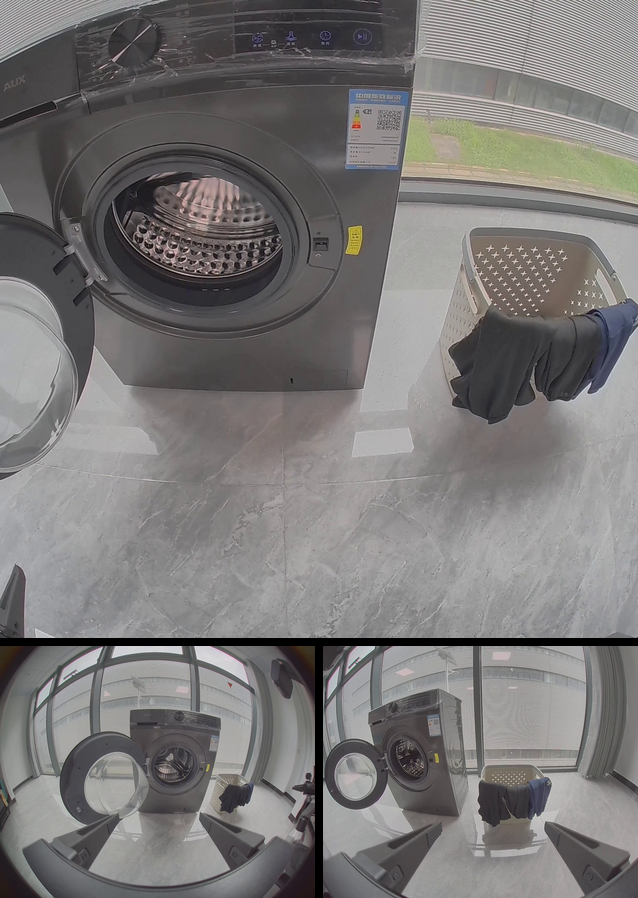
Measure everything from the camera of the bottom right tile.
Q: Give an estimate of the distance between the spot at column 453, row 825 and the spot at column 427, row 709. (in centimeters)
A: 74.5 centimeters
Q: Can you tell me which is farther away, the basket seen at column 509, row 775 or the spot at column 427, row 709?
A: the basket seen at column 509, row 775
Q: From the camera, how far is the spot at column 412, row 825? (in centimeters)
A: 73.8 centimeters
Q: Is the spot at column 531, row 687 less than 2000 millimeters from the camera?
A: yes
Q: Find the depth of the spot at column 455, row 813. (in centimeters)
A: 79.4 centimeters
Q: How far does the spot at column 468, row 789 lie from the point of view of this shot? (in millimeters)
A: 1151 millimeters
